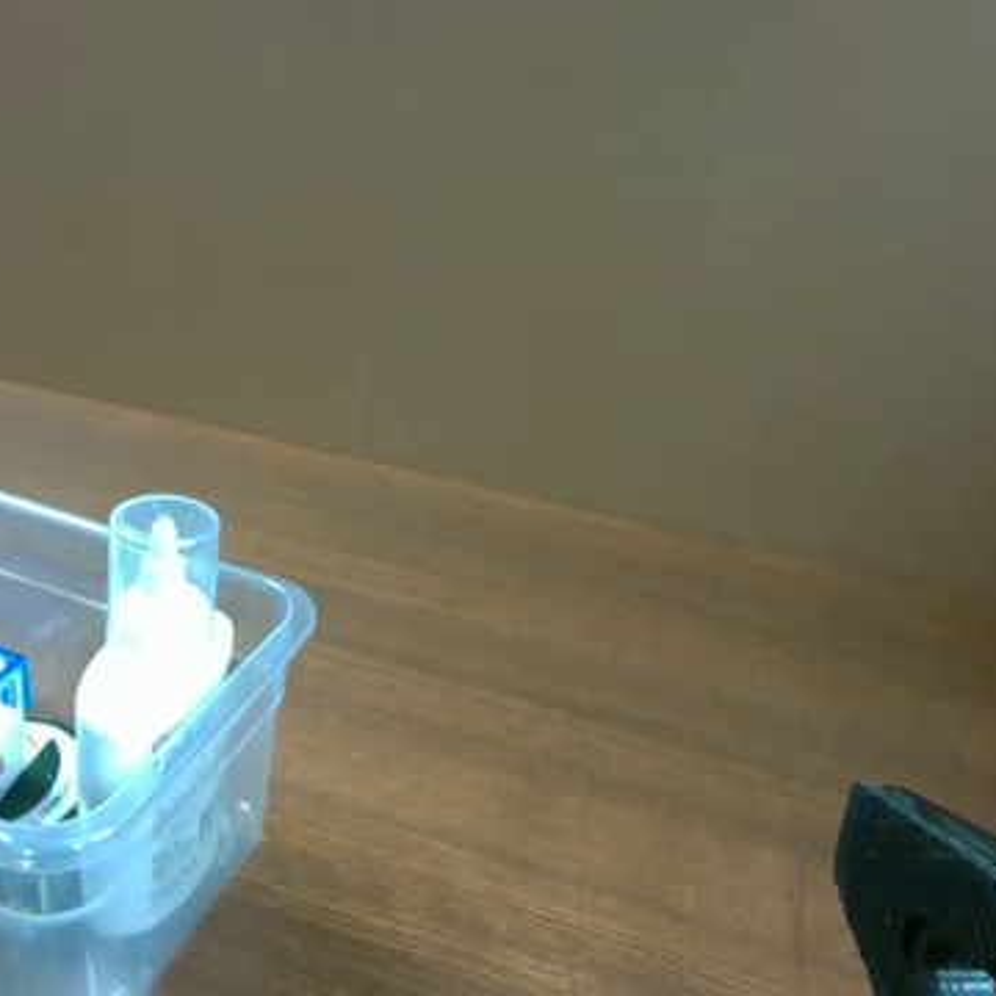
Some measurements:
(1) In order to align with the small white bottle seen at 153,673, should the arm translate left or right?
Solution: Left
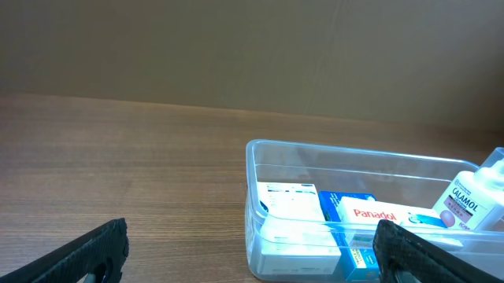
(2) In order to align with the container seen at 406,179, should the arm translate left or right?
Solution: Right
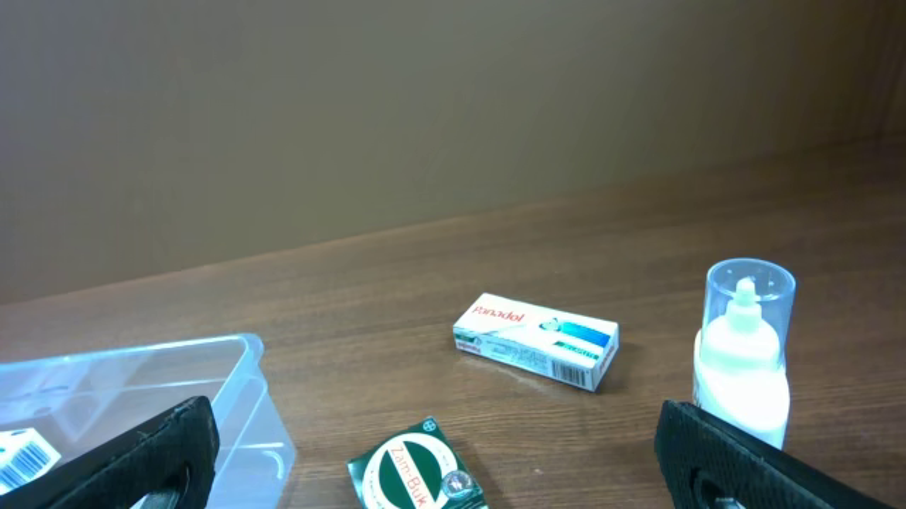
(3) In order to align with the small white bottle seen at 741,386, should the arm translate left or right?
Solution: Right
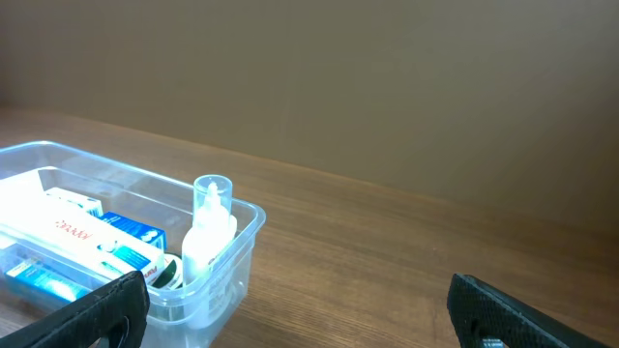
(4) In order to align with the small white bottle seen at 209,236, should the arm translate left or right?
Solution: Left
